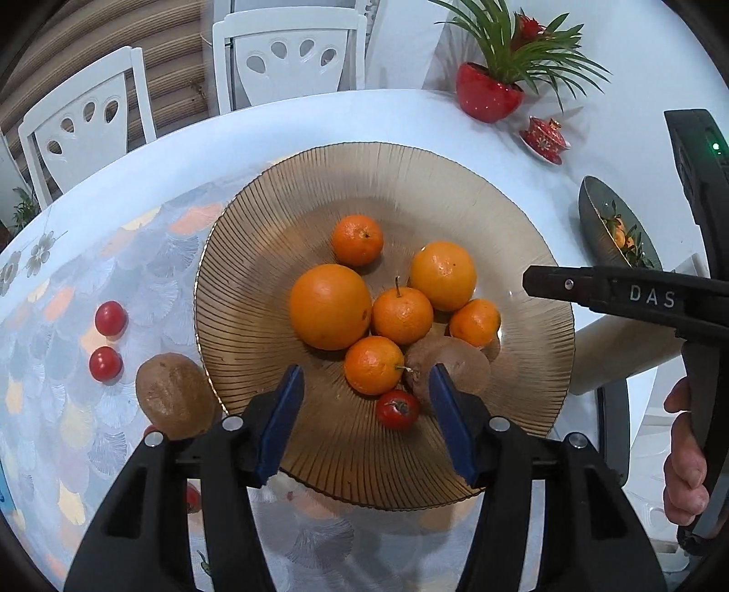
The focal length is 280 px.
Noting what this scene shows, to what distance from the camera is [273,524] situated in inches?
5.65

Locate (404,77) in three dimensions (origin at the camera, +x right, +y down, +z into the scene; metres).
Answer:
(0.097, -0.546, 0.523)

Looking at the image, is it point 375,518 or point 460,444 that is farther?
point 375,518

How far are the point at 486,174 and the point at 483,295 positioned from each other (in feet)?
0.81

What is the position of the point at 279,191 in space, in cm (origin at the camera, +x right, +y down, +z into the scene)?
(-6.6, -8.4, 19.8)

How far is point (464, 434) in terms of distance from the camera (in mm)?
74

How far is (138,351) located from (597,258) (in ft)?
1.95

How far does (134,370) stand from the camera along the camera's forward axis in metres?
0.17

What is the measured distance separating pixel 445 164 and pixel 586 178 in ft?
1.16

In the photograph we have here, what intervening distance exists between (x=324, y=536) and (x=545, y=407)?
179 mm

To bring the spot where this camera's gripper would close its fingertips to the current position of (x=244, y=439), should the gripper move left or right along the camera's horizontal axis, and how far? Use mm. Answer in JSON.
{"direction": "left", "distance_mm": 34}

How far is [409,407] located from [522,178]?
44.6 centimetres

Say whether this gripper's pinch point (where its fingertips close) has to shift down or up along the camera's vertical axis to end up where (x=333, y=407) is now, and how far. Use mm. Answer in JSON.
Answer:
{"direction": "down", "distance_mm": 38}

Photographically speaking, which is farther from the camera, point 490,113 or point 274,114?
point 490,113

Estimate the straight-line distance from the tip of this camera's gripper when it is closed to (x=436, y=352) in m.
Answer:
0.06

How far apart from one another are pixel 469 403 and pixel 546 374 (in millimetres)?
137

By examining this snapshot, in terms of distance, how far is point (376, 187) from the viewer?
24.5 cm

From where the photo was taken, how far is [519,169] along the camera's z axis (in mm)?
419

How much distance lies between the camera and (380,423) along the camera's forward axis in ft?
0.55

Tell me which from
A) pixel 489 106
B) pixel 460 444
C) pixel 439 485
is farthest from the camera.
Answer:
pixel 489 106

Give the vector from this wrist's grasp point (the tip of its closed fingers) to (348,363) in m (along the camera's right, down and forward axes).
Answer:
(-0.010, 0.006, 0.049)

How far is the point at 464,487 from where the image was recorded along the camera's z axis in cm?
12.5

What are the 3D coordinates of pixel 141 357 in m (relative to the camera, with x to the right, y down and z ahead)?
(-0.181, 0.046, 0.172)

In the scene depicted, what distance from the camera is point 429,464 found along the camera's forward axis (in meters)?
0.15

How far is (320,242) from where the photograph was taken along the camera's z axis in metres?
0.24

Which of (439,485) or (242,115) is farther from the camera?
(242,115)

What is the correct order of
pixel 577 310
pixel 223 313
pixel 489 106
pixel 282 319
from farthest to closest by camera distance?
pixel 489 106 → pixel 577 310 → pixel 282 319 → pixel 223 313
